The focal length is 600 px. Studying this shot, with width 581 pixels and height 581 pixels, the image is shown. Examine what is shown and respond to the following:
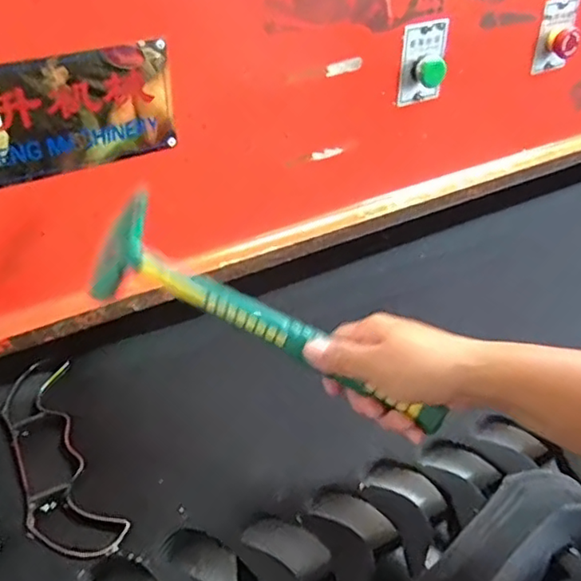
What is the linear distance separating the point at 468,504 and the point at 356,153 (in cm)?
37.8

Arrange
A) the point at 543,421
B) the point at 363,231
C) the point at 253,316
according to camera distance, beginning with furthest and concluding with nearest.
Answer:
the point at 363,231 > the point at 253,316 > the point at 543,421

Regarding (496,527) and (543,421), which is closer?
(543,421)

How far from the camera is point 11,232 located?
1.740 feet

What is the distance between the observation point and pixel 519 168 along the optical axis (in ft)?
2.711

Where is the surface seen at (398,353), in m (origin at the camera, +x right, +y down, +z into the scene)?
(0.076, 0.043, 0.434)

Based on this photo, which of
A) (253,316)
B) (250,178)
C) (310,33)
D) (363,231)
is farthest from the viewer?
(363,231)

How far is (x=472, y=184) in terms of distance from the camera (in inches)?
31.27

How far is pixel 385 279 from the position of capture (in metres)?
0.772

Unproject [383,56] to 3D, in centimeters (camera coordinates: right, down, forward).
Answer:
(10.1, -25.4, 63.2)

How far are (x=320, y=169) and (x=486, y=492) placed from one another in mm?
367

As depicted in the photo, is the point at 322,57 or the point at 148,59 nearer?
the point at 148,59

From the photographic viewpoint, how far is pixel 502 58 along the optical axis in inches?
29.03

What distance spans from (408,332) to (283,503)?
0.188m

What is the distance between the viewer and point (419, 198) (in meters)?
0.747

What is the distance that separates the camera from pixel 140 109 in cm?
52.3

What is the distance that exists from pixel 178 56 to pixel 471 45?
1.186 feet

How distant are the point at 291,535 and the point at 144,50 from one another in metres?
0.418

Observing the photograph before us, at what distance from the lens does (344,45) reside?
597 mm

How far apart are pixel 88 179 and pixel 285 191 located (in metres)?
0.230

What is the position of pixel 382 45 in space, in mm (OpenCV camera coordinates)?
(99, -262, 625)

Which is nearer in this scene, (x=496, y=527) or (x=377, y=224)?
(x=496, y=527)

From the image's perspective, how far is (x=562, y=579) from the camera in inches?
19.33
